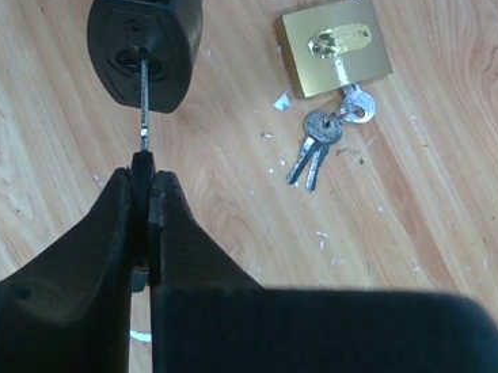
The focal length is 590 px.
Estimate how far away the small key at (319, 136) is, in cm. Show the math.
True span: about 3.6 cm
Edges: (306, 175), (329, 112)
Span in pixels = sqrt((329 - 306)^2 + (175 - 112)^2) = 67 px
Depth = focal length * true span / span in pixels = 590 * 3.6 / 67 = 31.7 cm
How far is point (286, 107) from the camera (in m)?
0.315
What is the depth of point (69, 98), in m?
0.288
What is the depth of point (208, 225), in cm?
29.8
